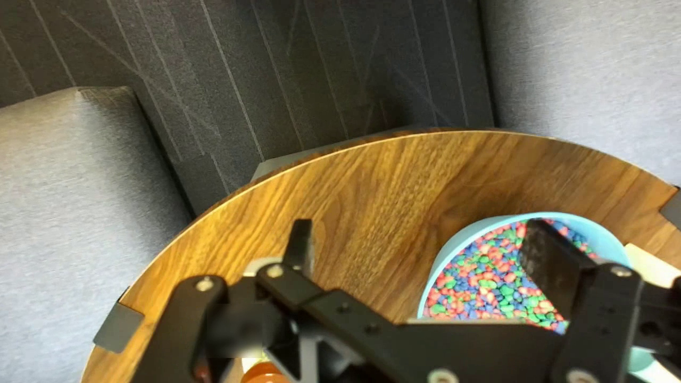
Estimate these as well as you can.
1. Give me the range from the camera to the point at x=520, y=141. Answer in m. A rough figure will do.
0.33 metres
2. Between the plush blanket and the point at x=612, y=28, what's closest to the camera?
not in the image
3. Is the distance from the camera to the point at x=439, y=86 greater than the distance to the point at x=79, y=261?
yes
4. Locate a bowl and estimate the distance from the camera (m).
x=448, y=246, 0.33 metres
